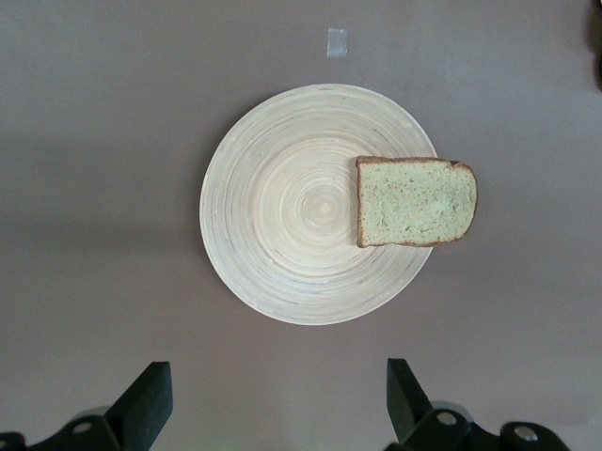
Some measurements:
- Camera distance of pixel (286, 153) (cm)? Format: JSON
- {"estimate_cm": 43.7}
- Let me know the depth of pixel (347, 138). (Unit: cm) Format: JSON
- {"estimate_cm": 44.0}
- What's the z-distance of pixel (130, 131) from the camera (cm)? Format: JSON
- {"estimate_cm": 41.2}
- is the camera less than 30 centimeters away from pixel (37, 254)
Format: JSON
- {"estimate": false}
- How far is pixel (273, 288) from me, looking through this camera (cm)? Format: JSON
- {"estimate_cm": 47.6}
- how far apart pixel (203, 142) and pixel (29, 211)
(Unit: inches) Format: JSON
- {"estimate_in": 8.6}
